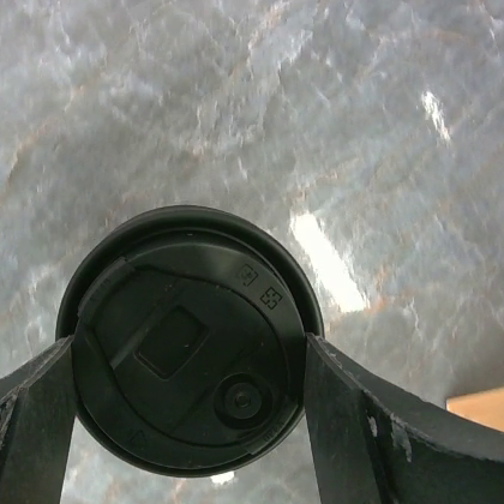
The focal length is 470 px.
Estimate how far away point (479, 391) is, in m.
0.306
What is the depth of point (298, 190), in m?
0.279
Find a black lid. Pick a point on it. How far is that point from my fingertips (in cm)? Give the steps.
Where the fingertips would meet: at (192, 348), depth ≈ 14.9 cm
Black lid: at (189, 311), depth ≈ 14.2 cm
Ahead = object depth − fingertip depth = 14.2 − 14.9 = -0.7 cm
Right of the fingertips ≈ -0.1 cm
Down from the fingertips ≈ -1.2 cm
Distance = √(ahead² + right² + down²) = √((-0.7)² + (-0.1)² + (-1.2)²) = 1.4 cm
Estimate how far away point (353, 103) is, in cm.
27.4
